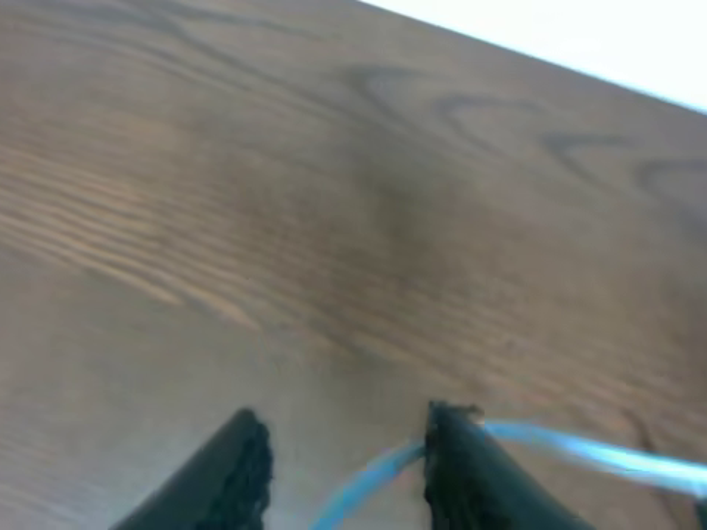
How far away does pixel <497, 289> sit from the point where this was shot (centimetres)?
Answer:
Around 39.4 cm.
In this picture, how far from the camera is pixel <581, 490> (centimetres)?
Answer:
Estimated at 34.8 cm.
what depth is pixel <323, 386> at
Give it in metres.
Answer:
0.348 m.
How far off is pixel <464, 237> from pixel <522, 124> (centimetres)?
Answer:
Roughly 14.0 cm in a straight line.
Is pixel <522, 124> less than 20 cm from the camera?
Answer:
No
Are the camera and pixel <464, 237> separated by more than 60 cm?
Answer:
No
